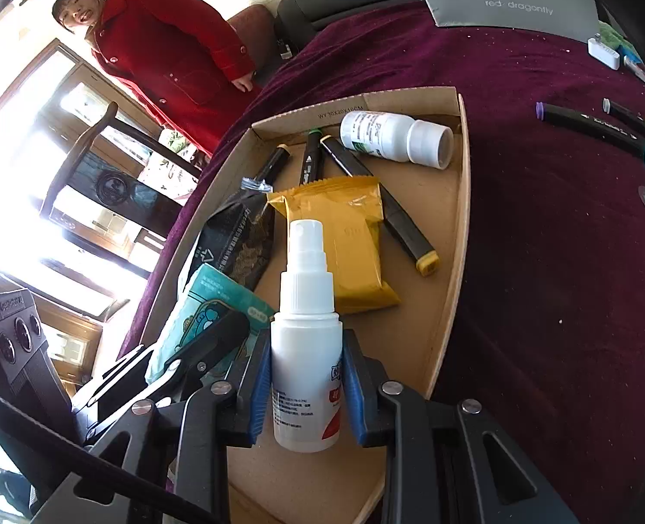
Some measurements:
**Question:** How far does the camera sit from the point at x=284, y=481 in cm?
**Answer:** 11.5 centimetres

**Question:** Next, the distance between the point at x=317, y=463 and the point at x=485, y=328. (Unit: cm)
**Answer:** 11.2 centimetres

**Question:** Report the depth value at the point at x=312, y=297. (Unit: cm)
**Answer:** 10.0 centimetres

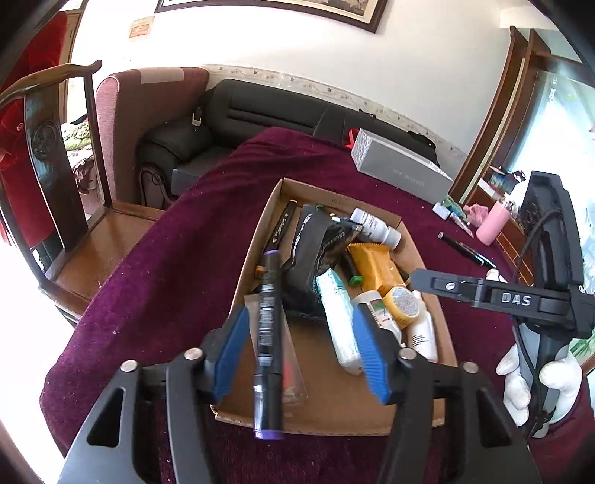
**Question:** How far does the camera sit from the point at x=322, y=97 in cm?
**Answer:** 141.5 centimetres

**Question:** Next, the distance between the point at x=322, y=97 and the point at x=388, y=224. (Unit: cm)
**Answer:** 154.6 centimetres

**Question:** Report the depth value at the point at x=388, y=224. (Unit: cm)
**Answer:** 33.7 centimetres

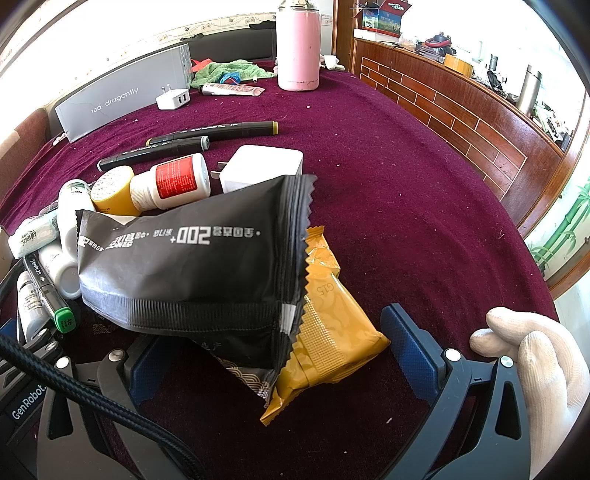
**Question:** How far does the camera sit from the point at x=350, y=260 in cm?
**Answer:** 13.0 centimetres

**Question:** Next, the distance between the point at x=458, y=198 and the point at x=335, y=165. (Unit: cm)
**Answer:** 12.1 centimetres

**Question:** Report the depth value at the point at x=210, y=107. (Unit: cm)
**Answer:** 27.4 centimetres

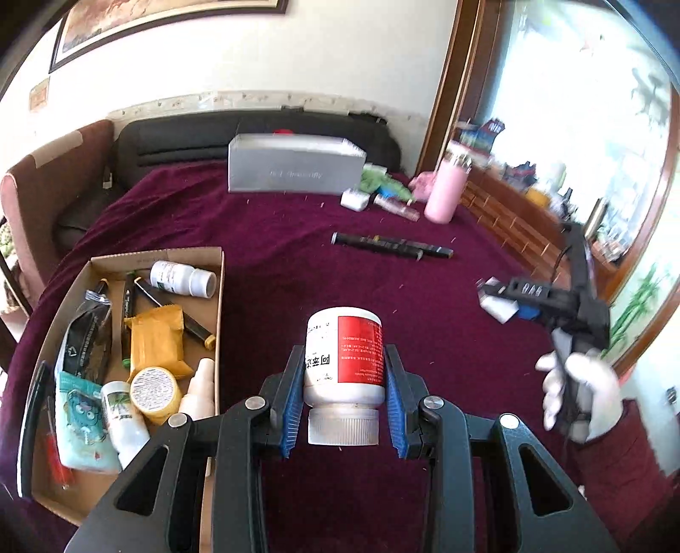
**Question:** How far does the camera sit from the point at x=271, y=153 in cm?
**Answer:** 45.2 centimetres

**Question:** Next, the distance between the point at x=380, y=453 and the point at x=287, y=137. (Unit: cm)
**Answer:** 67.8 centimetres

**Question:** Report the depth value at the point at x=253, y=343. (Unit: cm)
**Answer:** 24.1 centimetres

